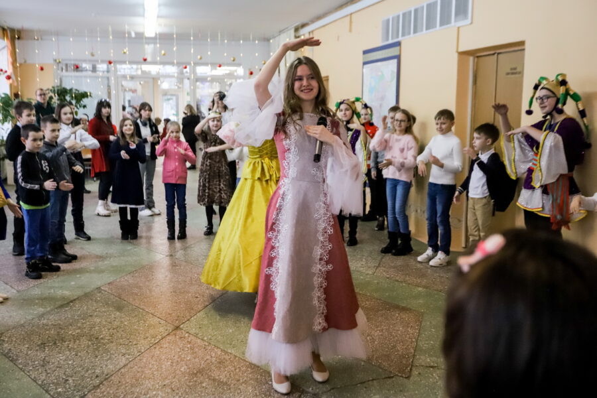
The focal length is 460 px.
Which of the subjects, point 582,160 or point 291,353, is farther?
point 582,160

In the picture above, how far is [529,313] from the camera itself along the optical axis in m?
0.59

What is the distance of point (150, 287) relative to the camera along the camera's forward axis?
3.52m

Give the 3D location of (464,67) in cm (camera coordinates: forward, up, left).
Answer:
(463, 133, -167)

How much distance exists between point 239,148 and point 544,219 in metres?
2.58

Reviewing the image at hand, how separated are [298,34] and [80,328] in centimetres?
741

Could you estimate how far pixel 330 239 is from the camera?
2193 millimetres

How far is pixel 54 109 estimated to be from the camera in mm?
7055

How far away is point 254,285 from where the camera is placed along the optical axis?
9.74 feet

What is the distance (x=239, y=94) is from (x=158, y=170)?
9107mm

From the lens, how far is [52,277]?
12.1 ft

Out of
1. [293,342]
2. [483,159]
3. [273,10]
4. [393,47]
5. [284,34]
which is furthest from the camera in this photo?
[284,34]

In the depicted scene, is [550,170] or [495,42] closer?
[550,170]

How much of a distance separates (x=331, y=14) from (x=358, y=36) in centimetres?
111

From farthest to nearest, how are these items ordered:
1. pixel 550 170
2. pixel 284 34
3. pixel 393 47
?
pixel 284 34 > pixel 393 47 > pixel 550 170

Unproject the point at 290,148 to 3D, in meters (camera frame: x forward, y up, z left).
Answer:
(2.17, 0.24, 0.04)

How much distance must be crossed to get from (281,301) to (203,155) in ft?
9.88

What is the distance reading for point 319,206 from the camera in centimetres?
218

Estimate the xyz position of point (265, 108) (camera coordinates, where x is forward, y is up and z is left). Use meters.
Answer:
(2.16, 0.43, 0.15)

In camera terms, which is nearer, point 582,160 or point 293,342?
point 293,342

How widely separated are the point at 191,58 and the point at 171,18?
264 centimetres

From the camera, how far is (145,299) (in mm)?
3287

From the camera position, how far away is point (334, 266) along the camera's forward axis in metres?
2.20
